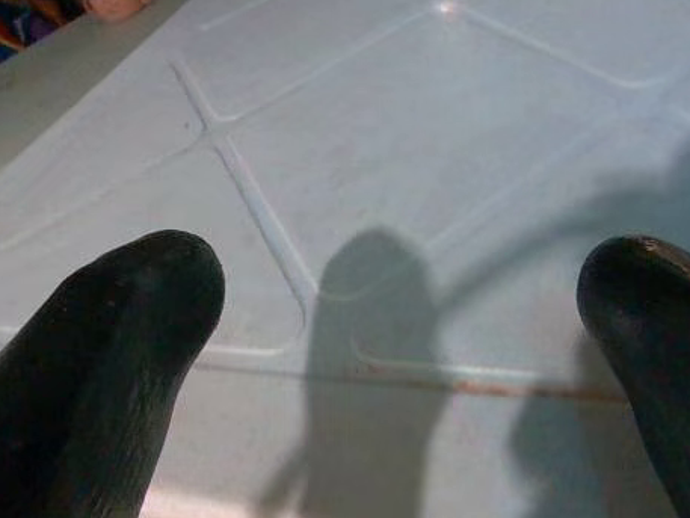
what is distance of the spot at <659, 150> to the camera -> The spot at <659, 150> sits about 14 cm away.
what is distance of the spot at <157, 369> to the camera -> The spot at <157, 369> sits about 8 cm away.
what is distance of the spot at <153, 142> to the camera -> The spot at <153, 142> sits about 22 cm away.
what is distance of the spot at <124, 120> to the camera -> The spot at <124, 120> sits about 25 cm away.
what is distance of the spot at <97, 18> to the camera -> The spot at <97, 18> sits about 121 cm away.
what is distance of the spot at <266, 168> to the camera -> The spot at <266, 168> sits about 19 cm away.
